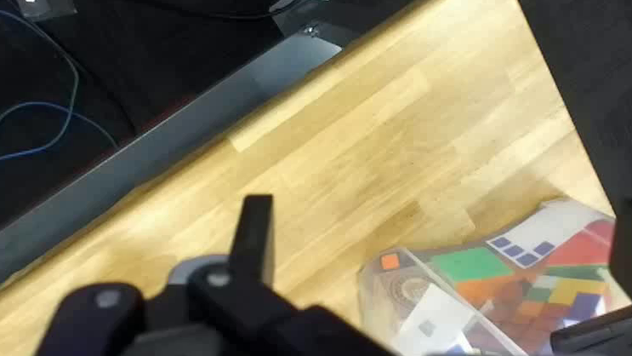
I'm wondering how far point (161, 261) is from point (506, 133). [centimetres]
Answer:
31.8 cm
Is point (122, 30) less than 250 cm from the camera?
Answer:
Yes
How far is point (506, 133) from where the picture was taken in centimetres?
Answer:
55.2 cm
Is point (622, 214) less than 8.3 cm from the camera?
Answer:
No
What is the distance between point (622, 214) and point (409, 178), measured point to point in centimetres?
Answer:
39.0 cm
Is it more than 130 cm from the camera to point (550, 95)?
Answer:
No
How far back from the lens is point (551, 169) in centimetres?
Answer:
57.3 cm
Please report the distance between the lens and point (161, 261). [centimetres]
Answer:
52.0 cm
